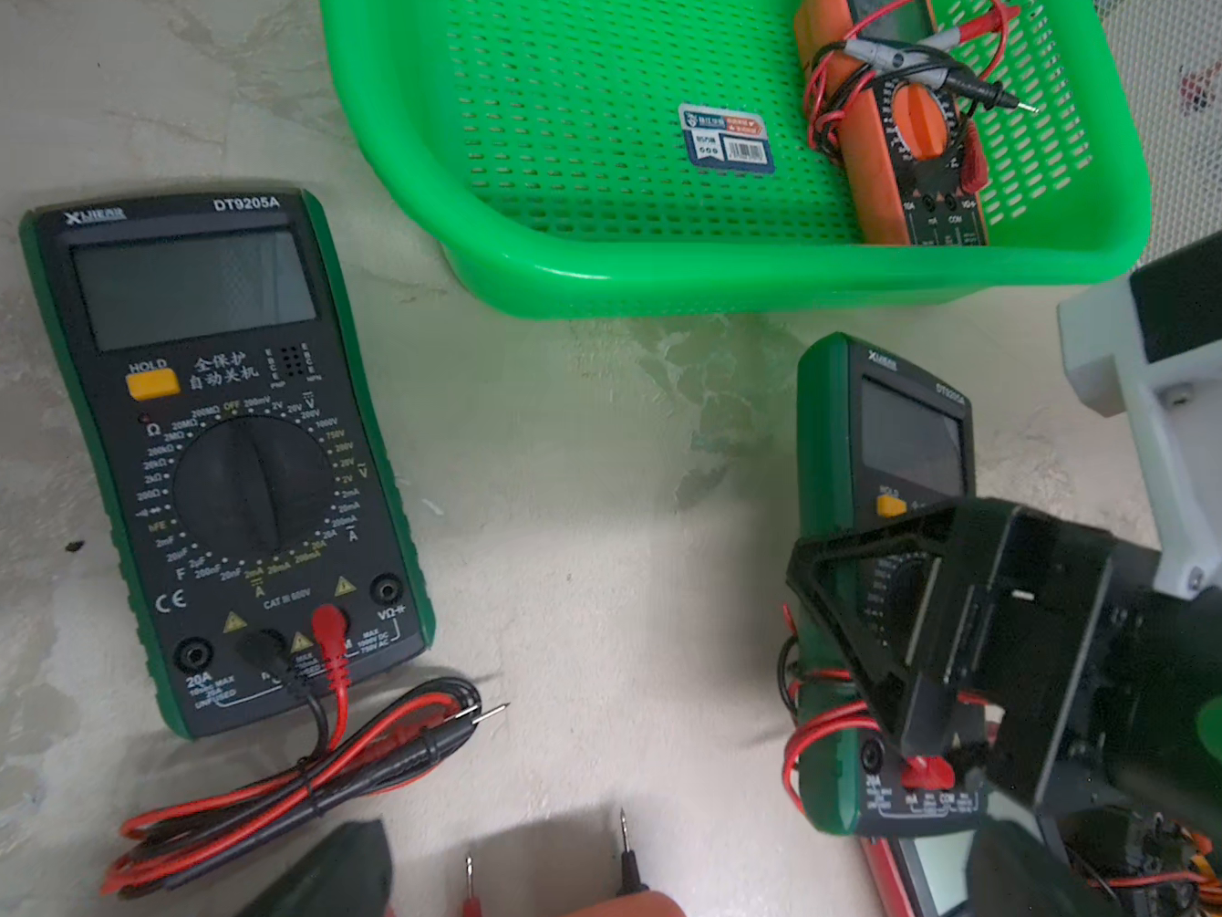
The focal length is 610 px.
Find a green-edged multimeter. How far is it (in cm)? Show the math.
Pixel: (191, 289)
Edges: (162, 194), (305, 675)
Size in pixels = sqrt((305 - 162)^2 + (675 - 194)^2) = 502 px
Real size: about 15.8 cm
Depth = focal length * real size / size in pixels = 610 * 15.8 / 502 = 19.2 cm
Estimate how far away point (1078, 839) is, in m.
0.291
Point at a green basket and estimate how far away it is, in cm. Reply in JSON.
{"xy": [512, 84], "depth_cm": 28.8}
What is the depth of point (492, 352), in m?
0.263
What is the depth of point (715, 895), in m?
0.251
